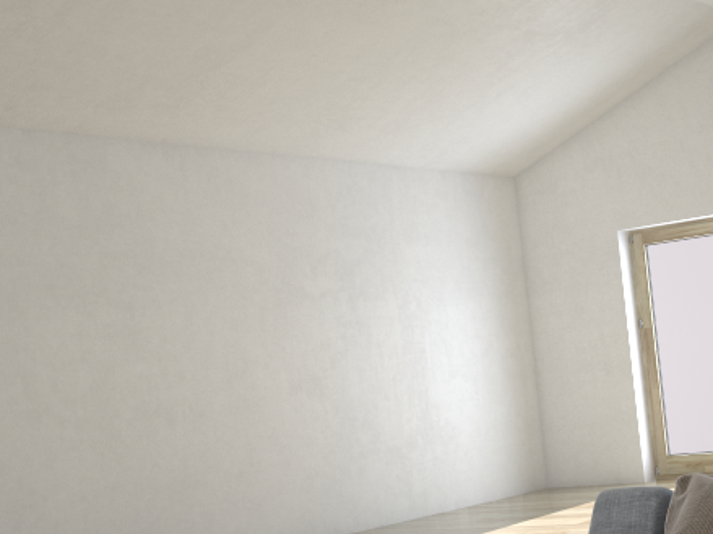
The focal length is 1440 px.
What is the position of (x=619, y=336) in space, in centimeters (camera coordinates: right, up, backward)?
(223, -59, -1208)

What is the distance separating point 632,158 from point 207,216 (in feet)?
12.9

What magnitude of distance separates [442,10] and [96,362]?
3.11m

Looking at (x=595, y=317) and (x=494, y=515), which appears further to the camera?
(x=595, y=317)

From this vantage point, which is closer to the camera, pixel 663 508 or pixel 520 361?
pixel 663 508

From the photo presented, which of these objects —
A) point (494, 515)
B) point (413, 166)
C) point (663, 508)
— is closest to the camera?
point (663, 508)

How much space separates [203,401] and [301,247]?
1495 mm

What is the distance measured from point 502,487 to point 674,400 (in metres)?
1.64

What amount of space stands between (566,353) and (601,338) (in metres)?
0.39

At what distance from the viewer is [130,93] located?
9.00m

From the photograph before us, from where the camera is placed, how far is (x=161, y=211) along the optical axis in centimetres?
964

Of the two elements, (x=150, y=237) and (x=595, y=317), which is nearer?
(x=150, y=237)

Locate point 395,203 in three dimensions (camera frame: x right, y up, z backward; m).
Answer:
(0.32, 0.49, -11.46)

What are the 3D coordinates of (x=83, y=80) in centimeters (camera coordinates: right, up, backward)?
(-153, 106, -867)

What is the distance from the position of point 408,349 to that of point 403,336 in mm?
113

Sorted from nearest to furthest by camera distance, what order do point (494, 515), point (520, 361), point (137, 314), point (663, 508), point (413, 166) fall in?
point (663, 508) < point (137, 314) < point (494, 515) < point (413, 166) < point (520, 361)

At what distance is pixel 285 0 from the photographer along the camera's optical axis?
341 inches

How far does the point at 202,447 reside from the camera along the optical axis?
9612 millimetres

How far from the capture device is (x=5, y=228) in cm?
874

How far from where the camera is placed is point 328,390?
34.8 feet

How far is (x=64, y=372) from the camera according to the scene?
29.2 feet

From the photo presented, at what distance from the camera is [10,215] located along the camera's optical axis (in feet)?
28.8

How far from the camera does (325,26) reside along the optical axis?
9099 millimetres
